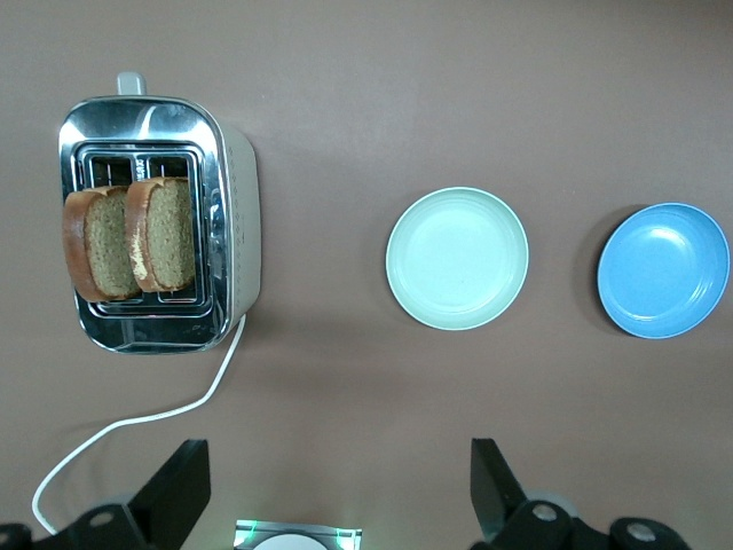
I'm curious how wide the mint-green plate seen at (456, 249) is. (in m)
0.199 m
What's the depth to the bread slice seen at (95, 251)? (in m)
0.387 m
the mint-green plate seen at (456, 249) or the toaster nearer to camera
The toaster
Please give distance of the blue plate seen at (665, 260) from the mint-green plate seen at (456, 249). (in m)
0.312 m
